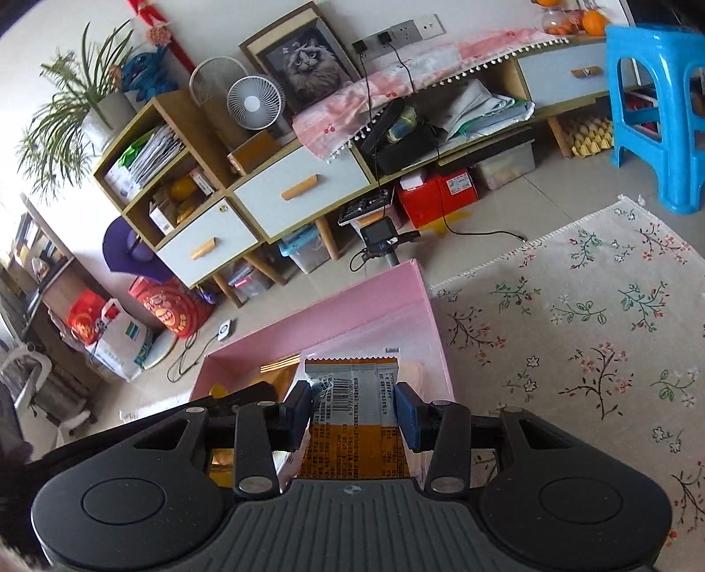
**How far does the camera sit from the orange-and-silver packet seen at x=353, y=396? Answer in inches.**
5.1

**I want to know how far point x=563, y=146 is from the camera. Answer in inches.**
31.8

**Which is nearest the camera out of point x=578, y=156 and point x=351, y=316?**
point x=351, y=316

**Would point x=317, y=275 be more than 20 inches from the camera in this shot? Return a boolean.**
true

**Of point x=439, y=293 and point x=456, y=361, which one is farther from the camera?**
point x=439, y=293

